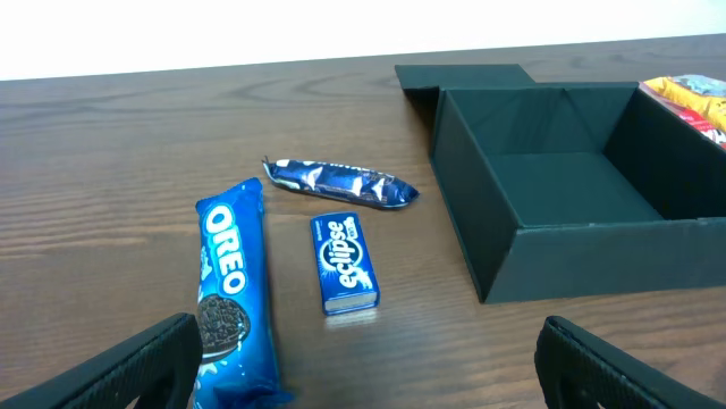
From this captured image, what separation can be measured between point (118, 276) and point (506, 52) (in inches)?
25.17

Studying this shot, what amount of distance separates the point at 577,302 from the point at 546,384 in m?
0.212

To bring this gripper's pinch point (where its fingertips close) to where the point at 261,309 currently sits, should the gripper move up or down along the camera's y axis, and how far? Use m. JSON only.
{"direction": "down", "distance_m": 0.029}

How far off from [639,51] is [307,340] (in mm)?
758

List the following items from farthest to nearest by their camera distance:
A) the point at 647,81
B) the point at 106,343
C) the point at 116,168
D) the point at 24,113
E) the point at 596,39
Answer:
the point at 596,39 > the point at 647,81 > the point at 24,113 > the point at 116,168 > the point at 106,343

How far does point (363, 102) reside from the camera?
0.483 meters

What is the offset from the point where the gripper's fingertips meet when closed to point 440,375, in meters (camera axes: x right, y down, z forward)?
(0.048, 0.073, 0.134)

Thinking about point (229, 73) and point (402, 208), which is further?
point (229, 73)

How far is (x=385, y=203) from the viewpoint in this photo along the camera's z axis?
32.1 cm

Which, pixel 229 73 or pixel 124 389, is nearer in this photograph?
pixel 124 389

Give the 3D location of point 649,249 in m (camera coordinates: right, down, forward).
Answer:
(0.182, 0.029, 0.234)

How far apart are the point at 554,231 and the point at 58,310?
0.330 metres

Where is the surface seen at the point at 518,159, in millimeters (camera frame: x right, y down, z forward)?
(162, -48, 388)

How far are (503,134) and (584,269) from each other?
0.173 m

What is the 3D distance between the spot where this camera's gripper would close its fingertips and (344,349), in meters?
0.157

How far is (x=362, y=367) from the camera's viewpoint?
0.231m

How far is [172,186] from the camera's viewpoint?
35.1 cm

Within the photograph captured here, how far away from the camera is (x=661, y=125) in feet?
1.084

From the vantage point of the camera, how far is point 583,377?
0.076 m

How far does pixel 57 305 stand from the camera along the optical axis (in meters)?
0.256

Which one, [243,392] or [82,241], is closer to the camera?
[243,392]

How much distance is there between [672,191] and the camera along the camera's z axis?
32.3 centimetres

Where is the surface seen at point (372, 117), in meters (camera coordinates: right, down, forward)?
(0.009, -0.108, 0.456)

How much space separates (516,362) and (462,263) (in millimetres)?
83

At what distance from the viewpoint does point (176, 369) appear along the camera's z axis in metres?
0.085

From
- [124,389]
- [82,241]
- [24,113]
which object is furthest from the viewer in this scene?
[24,113]

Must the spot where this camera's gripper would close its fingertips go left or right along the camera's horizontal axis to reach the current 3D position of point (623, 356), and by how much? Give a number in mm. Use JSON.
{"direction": "right", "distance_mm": 51}
